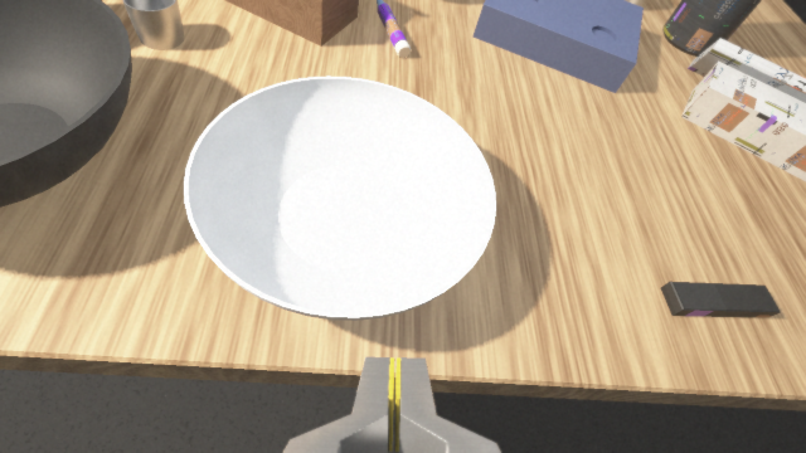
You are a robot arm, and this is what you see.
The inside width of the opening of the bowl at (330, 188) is 7 in.
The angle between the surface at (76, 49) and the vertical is 34 degrees.
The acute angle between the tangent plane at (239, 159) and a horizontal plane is 41 degrees.
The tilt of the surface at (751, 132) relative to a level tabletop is 90 degrees.
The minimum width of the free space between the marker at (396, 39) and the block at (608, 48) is 3 in.
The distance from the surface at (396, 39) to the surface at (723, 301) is 13 in.
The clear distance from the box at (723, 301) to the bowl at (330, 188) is 5 in.
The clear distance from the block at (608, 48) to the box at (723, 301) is 8 in.
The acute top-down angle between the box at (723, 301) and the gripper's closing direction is 4 degrees.
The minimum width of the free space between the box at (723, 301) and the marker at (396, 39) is 11 in.
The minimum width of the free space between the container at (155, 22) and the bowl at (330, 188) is 5 in.
